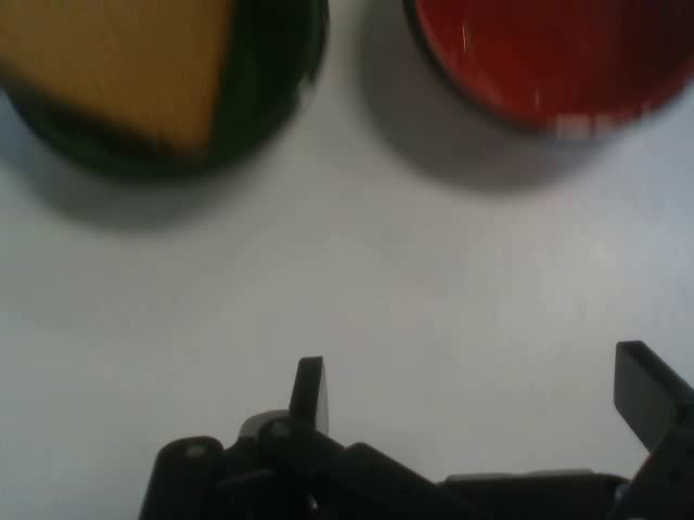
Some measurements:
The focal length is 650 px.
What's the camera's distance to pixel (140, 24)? About 287 millimetres.
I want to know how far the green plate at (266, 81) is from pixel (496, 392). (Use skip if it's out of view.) About 196 millimetres.
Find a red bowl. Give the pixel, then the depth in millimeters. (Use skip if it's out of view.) (542, 55), 346 millimetres
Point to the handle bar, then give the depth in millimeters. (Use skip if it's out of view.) skip
